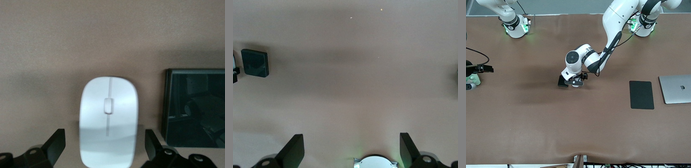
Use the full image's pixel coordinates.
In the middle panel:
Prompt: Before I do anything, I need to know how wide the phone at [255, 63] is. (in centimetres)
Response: 7.8 centimeters.

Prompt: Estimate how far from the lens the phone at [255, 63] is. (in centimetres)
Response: 50.6 centimeters.

